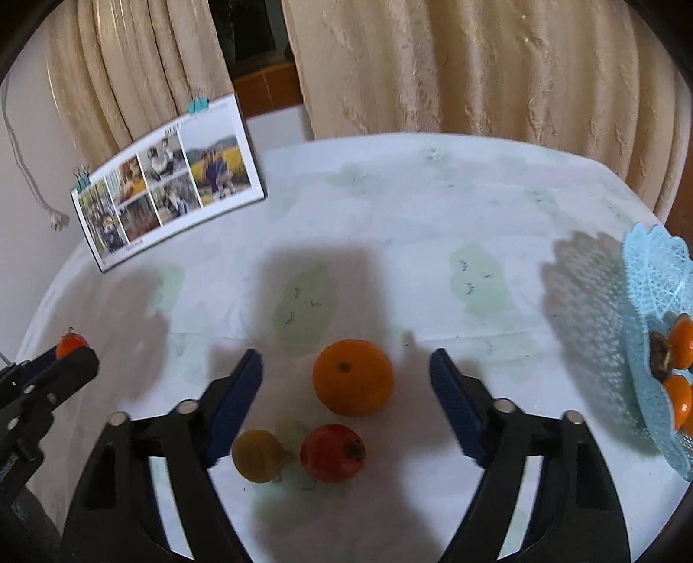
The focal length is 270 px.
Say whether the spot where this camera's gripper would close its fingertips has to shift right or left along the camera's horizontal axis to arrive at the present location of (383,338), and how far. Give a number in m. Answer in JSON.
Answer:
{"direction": "right", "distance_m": 0.022}

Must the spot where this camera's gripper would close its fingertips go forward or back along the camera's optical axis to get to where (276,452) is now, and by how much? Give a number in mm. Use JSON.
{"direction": "back", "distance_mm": 25}

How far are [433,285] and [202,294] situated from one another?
0.19m

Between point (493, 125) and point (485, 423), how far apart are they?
681 millimetres

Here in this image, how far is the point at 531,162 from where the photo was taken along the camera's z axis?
0.918 ft

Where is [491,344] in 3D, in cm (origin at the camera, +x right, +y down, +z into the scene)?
(8.7, 3.5, 13.8)

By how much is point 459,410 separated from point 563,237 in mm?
217

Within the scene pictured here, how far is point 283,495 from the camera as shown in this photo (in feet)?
0.33

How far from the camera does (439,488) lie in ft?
0.30

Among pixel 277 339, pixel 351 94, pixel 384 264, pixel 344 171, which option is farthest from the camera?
pixel 351 94

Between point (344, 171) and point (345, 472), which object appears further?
point (344, 171)

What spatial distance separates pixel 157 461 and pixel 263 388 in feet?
0.31

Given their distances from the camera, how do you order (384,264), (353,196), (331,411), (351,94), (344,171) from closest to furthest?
(331,411) < (384,264) < (353,196) < (344,171) < (351,94)

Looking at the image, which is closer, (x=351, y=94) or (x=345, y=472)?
(x=345, y=472)

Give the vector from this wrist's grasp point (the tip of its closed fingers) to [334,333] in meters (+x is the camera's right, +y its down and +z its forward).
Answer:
(-0.007, -0.006, 0.035)

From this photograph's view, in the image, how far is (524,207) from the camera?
21.8 centimetres

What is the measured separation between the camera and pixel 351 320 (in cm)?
16.8

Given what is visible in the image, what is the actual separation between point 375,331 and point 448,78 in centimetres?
57.5

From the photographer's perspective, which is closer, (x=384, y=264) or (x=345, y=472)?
(x=345, y=472)

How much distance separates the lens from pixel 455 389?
0.262 ft

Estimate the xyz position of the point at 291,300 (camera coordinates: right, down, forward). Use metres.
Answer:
(-0.037, 0.012, 0.188)

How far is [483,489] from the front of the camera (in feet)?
0.13

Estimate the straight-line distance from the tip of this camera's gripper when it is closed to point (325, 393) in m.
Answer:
0.02

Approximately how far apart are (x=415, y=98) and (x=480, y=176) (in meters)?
0.26

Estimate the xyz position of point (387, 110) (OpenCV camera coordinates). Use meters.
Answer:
(0.090, -0.355, 0.457)

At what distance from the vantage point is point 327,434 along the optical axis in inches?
4.08

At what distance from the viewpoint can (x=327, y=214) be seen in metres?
0.25
